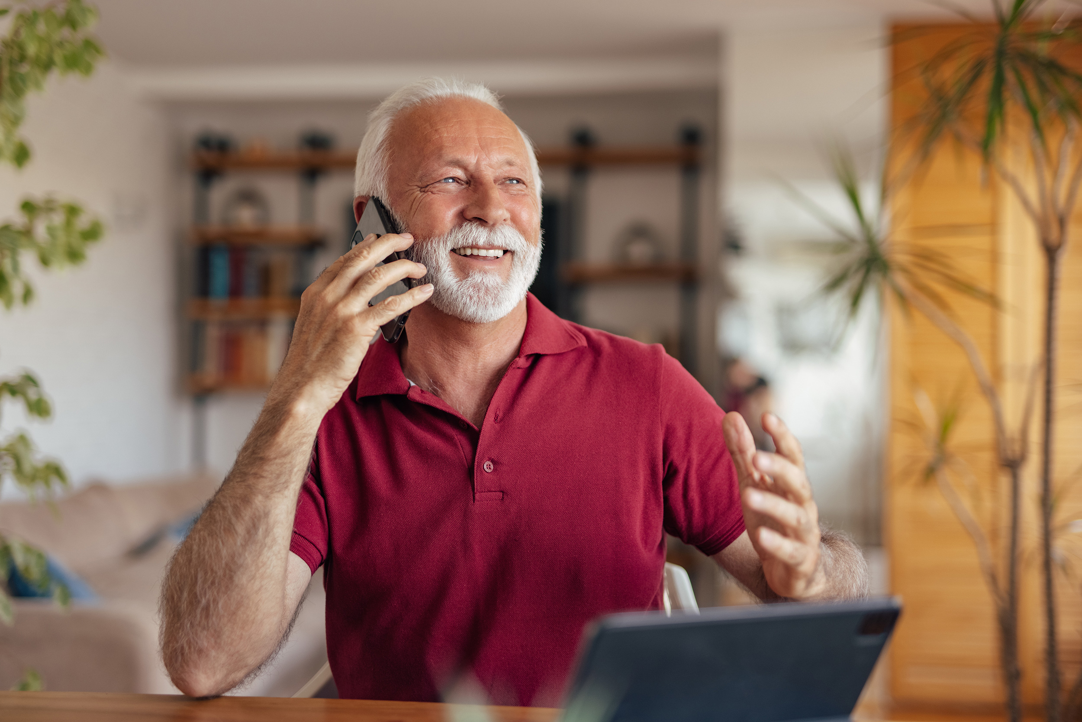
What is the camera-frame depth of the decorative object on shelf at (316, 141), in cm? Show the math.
Edge pixels: (299, 140), (334, 140)
Real size across the view ≈ 19.9 cm
Size in the image = 334 - 299 = 35 px
Focal length ≈ 850 px
Distance from the camera = focal length * real size / size in the image = 850 * 19.9 / 35 = 483.3 cm
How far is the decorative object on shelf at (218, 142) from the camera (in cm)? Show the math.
Edge pixels: (194, 140), (236, 144)
Real size across the view ≈ 23.7 cm
Size in the image = sqrt((236 - 194)^2 + (144 - 140)^2) = 42 px
Distance from the camera = focal length * real size / size in the image = 850 * 23.7 / 42 = 479.6 cm
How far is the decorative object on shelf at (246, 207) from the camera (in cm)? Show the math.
Edge pixels: (224, 210), (268, 210)
Real size across the view ≈ 25.6 cm
Size in the image = 268 - 224 = 44 px
Distance from the camera = focal length * real size / size in the image = 850 * 25.6 / 44 = 494.5 cm
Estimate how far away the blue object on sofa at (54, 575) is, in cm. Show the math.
Edge pixels: (7, 587), (97, 594)
Real size across the view ≈ 25.5 cm
Size in the image = sqrt((97 - 7)^2 + (594 - 587)^2) = 90 px
Distance from the camera = focal length * real size / size in the image = 850 * 25.5 / 90 = 240.8 cm
